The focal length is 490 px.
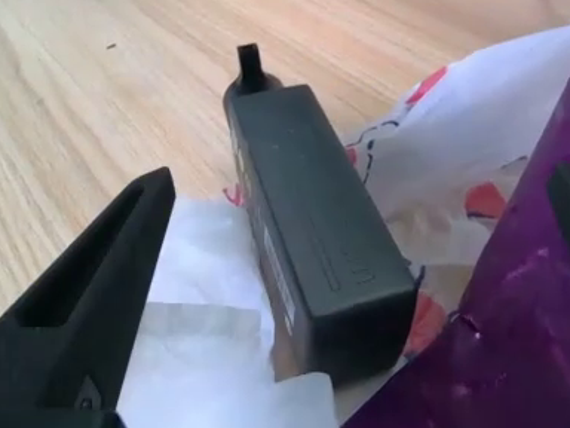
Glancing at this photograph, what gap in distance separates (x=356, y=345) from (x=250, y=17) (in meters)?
0.263

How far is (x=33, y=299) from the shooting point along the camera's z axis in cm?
8.3

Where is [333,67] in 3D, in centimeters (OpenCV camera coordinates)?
(3.0, -8.9, 29.0)

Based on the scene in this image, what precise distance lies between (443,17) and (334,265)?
0.250 m

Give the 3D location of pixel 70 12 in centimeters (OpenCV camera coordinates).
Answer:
(-15.1, -14.3, 35.4)

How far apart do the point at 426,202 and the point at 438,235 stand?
0.018m

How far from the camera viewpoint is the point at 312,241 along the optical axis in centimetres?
14.6

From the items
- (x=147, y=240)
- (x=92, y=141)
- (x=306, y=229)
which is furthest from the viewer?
(x=92, y=141)

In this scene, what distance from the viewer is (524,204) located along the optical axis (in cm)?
13.4

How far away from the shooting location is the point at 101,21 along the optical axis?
1.126ft

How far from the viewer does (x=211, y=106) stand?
10.82 inches

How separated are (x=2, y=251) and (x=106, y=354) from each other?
0.536 ft

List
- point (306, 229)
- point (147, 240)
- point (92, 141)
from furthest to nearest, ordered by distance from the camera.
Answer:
point (92, 141) > point (306, 229) > point (147, 240)

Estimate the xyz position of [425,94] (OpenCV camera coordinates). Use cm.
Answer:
(6.1, -5.1, 20.3)

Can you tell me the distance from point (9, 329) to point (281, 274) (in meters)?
0.079

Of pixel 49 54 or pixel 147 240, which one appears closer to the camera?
pixel 147 240

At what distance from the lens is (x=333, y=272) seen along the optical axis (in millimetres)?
139

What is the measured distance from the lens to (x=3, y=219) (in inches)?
9.23

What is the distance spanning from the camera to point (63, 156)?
10.17 inches

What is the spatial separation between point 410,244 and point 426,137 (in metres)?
0.048

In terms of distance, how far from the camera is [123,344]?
0.095 m

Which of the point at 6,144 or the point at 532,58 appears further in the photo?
the point at 6,144

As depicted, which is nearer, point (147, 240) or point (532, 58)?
point (147, 240)
